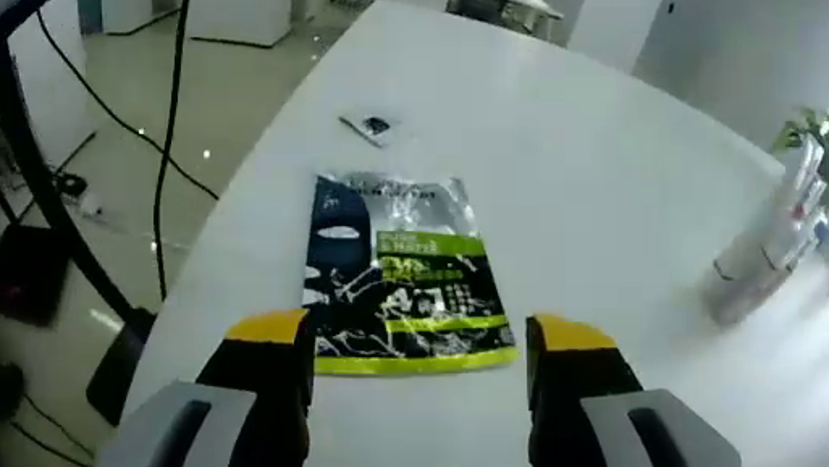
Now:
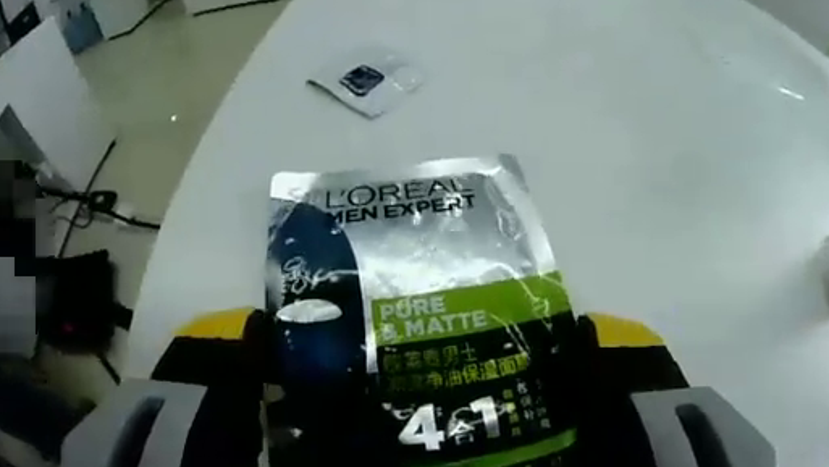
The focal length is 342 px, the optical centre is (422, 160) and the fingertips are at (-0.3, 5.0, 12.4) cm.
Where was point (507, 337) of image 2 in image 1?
[450, 260]
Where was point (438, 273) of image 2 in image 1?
[414, 226]
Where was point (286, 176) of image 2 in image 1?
[325, 168]
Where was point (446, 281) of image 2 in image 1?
[418, 230]
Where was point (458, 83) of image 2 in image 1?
[436, 138]
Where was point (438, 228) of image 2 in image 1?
[414, 205]
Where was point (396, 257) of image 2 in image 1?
[391, 214]
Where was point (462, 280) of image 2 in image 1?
[427, 230]
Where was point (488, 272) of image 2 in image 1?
[441, 229]
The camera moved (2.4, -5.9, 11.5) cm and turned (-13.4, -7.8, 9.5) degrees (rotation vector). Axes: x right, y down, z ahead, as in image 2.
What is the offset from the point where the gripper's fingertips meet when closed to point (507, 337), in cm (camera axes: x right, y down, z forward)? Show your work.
In image 1: (450, 260)
Lens distortion: too large to triangulate
Depth ≈ 11.4 cm
Right of the camera ≈ 3.2 cm
Down from the camera ≈ 6.6 cm
Offset = (right, down, depth) - fingertips = (3.2, 6.6, 11.4) - (-0.3, 5.0, 12.4) = (3.5, 1.6, -1.0) cm
Is that point where the fingertips would close? maybe
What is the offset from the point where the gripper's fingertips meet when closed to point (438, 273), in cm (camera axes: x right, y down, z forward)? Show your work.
In image 1: (414, 226)
Lens distortion: small
Without the rotation = (414, 226) rotated by (13.4, 7.8, -9.5) degrees = (465, 142)
Parallax in y = 142 - 273 = -131 px
Pixels from centre = 142 - 160 = -18 px
Depth = (focal length × move down - pixels from centre × move ahead) / parallax = (342 × (-5.9) - (-18) × 11.5) / (-131) = (-2017.8 - (-207)) / (-131) = -1810.8 / (-131) = 13.8 cm
Right of the camera ≈ 0.7 cm
Down from the camera ≈ 4.7 cm
Offset = (right, down, depth) - fingertips = (0.7, 4.7, 13.8) - (-0.3, 5.0, 12.4) = (1.0, -0.3, 1.4) cm
Is that point where the fingertips would close? maybe
